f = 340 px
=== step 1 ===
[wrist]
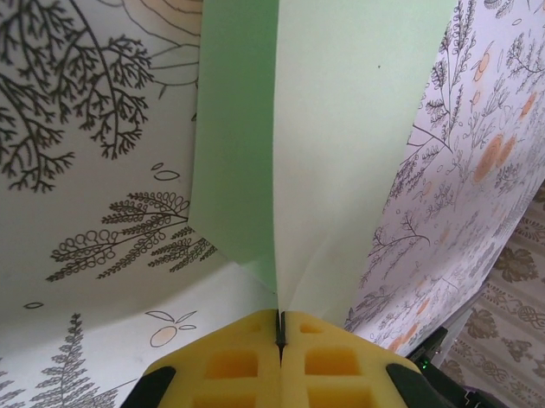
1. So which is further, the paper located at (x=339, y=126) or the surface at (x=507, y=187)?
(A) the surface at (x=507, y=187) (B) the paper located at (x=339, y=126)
(A) the surface at (x=507, y=187)
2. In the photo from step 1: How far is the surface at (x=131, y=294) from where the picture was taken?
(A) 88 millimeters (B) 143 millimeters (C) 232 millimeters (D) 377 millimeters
(A) 88 millimeters
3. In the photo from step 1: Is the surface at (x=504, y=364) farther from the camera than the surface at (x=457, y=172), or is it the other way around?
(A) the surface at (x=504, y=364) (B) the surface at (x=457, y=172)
(A) the surface at (x=504, y=364)
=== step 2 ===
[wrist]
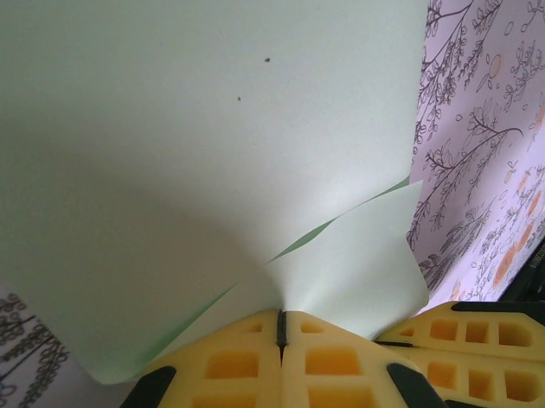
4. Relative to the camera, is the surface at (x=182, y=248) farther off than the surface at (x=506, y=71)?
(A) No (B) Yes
(A) No
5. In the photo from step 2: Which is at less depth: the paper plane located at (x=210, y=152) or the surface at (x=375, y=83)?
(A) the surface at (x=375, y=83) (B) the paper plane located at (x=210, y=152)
(B) the paper plane located at (x=210, y=152)
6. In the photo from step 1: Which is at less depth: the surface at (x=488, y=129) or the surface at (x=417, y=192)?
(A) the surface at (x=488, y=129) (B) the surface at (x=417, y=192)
(B) the surface at (x=417, y=192)
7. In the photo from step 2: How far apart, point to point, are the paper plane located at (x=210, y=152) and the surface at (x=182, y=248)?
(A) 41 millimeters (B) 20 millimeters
(B) 20 millimeters
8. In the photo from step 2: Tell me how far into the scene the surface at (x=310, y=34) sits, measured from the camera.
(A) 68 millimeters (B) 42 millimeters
(A) 68 millimeters
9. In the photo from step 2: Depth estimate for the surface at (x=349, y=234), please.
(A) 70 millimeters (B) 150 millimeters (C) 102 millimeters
(C) 102 millimeters
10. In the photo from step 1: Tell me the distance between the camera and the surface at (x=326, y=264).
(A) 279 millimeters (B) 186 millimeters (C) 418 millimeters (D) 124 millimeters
(D) 124 millimeters
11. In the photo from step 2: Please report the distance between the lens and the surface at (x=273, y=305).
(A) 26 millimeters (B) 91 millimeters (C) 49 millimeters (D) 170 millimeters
(B) 91 millimeters
